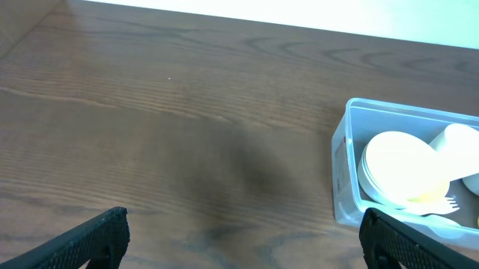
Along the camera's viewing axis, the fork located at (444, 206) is 37.5 cm out.
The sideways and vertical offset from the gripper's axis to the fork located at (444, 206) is 31.9 cm to the right and 19.4 cm down.
